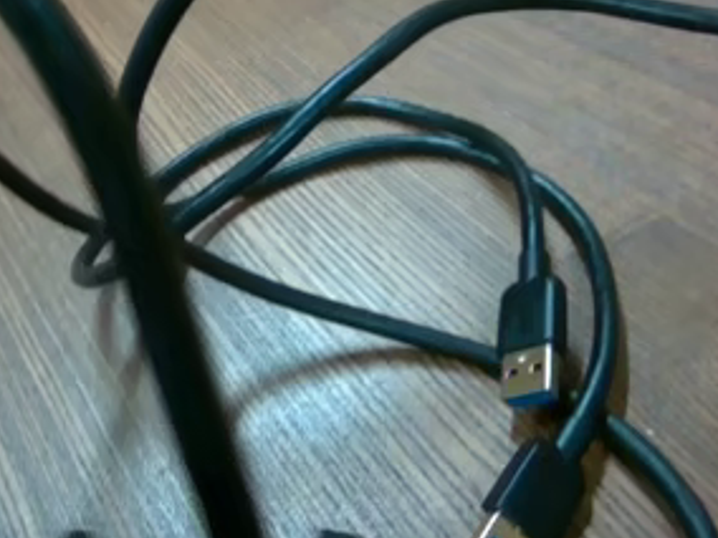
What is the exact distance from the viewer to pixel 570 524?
180 millimetres

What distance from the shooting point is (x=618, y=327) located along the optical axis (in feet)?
0.679

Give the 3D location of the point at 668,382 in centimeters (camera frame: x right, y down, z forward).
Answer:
(6.9, 2.6, 20.2)

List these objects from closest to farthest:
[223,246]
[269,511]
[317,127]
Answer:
1. [269,511]
2. [223,246]
3. [317,127]

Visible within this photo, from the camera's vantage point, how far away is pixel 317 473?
191 millimetres

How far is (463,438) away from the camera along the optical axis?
7.69 inches

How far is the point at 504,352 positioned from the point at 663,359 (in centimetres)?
3.9

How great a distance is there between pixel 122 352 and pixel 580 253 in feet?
0.416

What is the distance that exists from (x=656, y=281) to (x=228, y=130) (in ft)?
0.466

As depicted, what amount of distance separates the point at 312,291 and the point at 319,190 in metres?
0.042

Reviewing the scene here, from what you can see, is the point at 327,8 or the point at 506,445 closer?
the point at 506,445

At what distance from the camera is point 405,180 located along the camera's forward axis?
25.9cm

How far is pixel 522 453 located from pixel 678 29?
6.87 inches

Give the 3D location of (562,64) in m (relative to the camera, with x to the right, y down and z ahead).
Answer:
(0.067, -0.069, 0.293)

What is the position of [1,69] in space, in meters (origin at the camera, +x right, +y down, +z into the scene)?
(-0.157, -0.088, 0.339)

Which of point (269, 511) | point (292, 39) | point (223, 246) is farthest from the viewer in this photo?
point (292, 39)

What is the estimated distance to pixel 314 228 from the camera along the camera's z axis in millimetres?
249

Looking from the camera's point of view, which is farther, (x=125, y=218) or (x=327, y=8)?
(x=327, y=8)

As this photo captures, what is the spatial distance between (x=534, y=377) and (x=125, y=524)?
0.324 feet

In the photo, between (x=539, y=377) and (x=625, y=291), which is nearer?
(x=539, y=377)

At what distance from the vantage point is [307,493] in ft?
0.617

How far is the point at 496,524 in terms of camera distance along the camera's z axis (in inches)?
6.60

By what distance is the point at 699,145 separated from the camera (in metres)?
0.258
